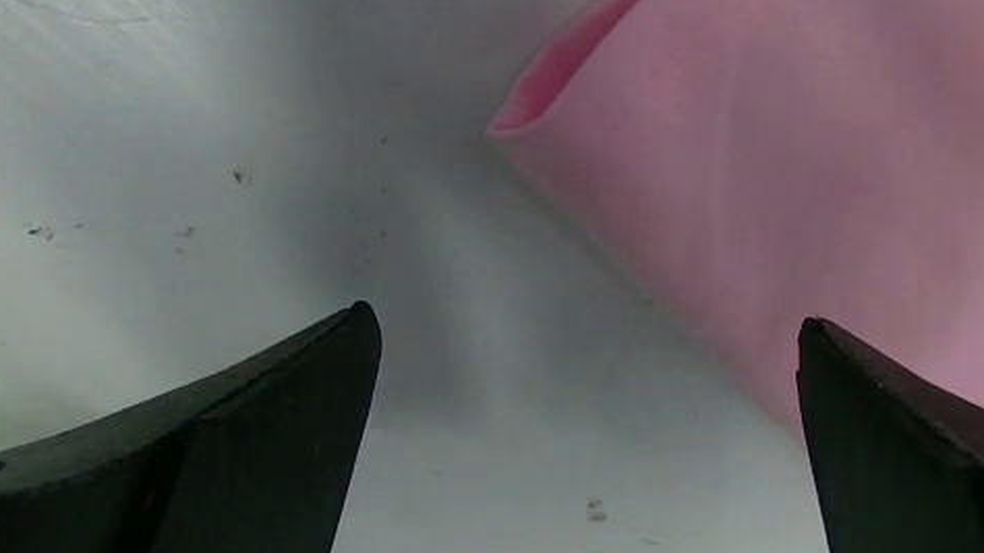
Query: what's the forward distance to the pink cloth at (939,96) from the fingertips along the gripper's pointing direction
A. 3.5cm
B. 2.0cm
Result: A. 3.5cm
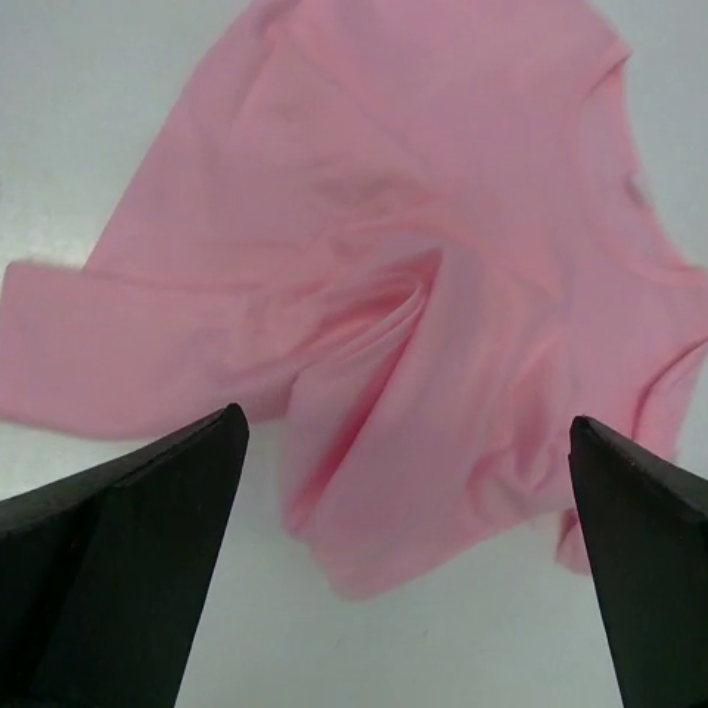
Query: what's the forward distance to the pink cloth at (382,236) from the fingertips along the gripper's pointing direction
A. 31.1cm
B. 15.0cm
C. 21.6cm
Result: C. 21.6cm
